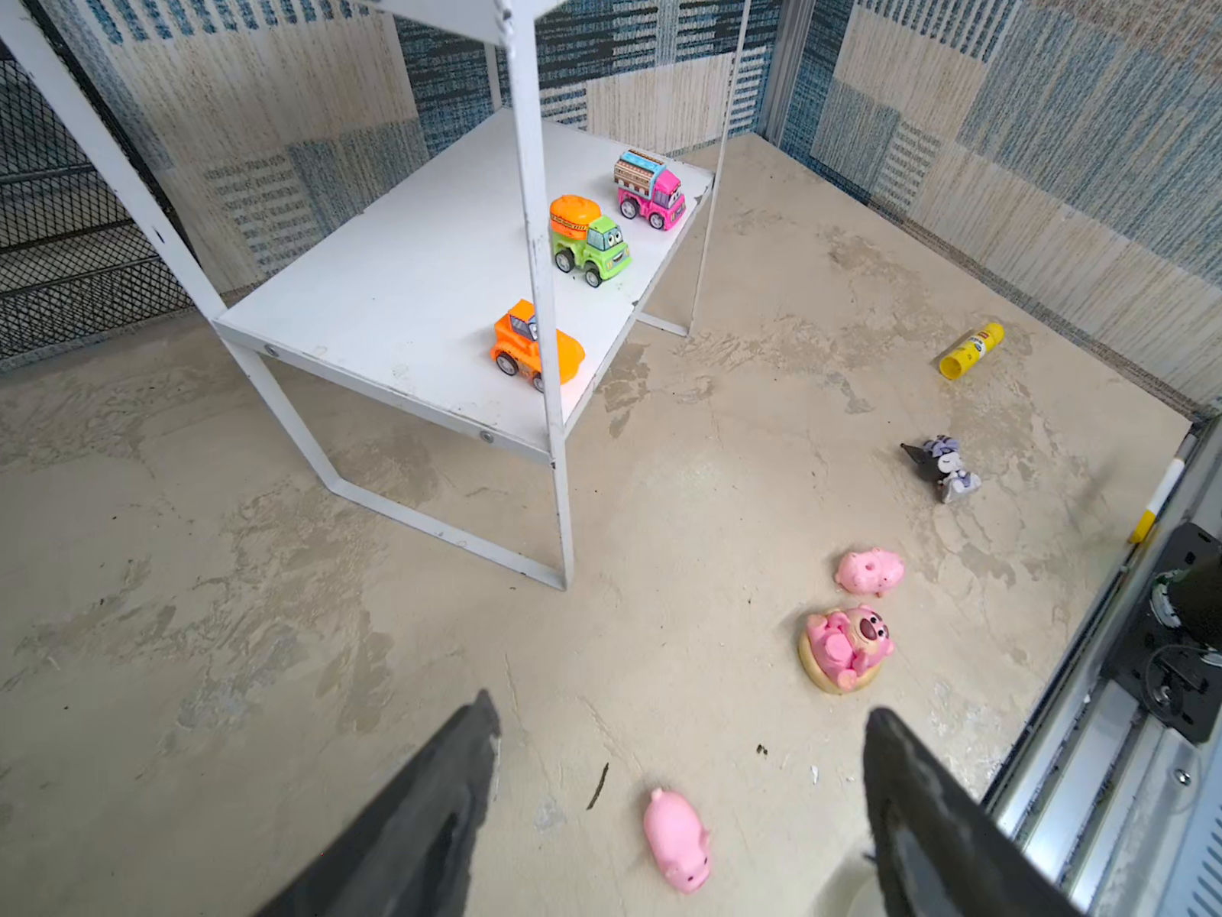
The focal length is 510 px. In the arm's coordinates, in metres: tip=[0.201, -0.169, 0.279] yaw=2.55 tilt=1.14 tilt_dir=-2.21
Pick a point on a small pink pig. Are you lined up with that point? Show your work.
Small pink pig: at (869, 571)
Spot straight below the gripper: (629, 838)
Error right in the picture ≈ 0.174 m
Error up in the picture ≈ 0.154 m
Picture right, in the arm's axes = (cos(yaw), sin(yaw)) = (cos(2.55), sin(2.55)) = (-0.830, 0.558)
Picture up, in the arm's axes = (-sin(yaw), cos(yaw)) = (-0.558, -0.830)
Move = error right × picture right + error up × picture up = 0.174 × (-0.830, 0.558) + 0.154 × (-0.558, -0.830) = (-0.230, -0.031) m
New position = tip + move = (0.201, -0.169) + (-0.230, -0.031) = (-0.029, -0.200) m
Distance to move = √((-0.230)² + (-0.031)²) = 0.232 m
Lined up (within 0.02 m)? 0.232 ≥ 0.02, so no
